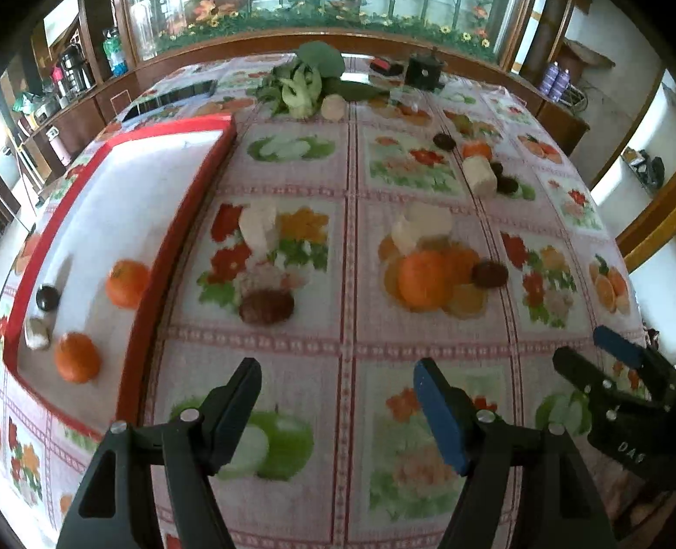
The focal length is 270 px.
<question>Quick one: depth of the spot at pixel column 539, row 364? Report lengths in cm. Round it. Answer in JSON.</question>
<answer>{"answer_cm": 15}</answer>
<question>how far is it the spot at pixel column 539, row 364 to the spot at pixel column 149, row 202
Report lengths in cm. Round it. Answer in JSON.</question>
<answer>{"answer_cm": 35}</answer>
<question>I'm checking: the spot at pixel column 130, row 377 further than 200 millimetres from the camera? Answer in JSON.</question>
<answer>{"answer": false}</answer>
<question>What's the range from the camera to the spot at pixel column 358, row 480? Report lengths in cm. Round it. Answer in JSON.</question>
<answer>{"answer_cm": 11}</answer>
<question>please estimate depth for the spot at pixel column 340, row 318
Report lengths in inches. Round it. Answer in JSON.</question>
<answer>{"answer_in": 6}</answer>
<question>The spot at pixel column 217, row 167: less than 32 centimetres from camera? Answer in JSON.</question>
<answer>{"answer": true}</answer>
